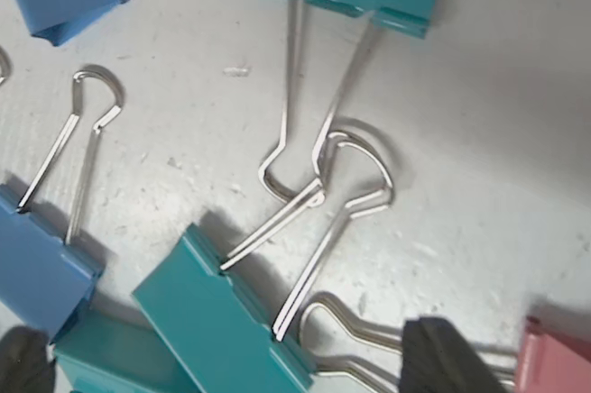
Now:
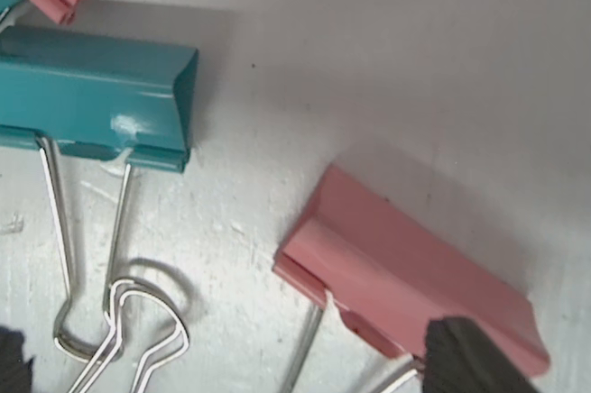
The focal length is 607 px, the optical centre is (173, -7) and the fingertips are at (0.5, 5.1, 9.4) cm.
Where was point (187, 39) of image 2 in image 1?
out of view
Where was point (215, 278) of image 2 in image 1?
[426, 151]
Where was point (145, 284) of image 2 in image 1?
[359, 140]
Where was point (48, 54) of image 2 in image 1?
out of view
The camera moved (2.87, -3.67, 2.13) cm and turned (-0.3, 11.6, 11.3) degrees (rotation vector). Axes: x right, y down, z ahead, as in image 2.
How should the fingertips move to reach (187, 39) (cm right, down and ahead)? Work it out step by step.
In image 1: out of view, so can't triangulate
Depth by eye ≈ 13.9 cm
Right of the camera = (x − centre x) × depth / focal length = (187 − 173) × 13.9 / 607 = 0.3 cm
Down from the camera = (y − centre y) × depth / focal length = (39 − (-7)) × 13.9 / 607 = 1.1 cm
From the fingertips = (right, down, depth) − fingertips = (0.3, 1.1, 13.9) − (0.5, 5.1, 9.4) = (-0.2, -4.0, 4.5) cm
Would closing now pinch that exact spot? no
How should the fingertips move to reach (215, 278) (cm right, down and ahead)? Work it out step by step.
In image 1: (426, 151)
Lens distortion: small
Without the rotation = (426, 151) rotated by (0.3, -11.6, -11.3) degrees = (315, 100)
Parallax in y = 100 − 278 = -178 px
Pixels from centre = 100 − (-7) = 107 px
Depth = (focal length × move down − pixels from centre × move ahead) / parallax = (607 × (-3.67) − 107 × 2.13) / (-178) = (-2227.69 − 227.91) / (-178) = -2455.6 / (-178) = 13.8 cm
Right of the camera ≈ 0.9 cm
Down from the camera ≈ 6.0 cm
From the fingertips = (right, down, depth) − fingertips = (0.9, 6.0, 13.8) − (0.5, 5.1, 9.4) = (0.4, 0.9, 4.4) cm
Would closing now pinch that exact spot? no
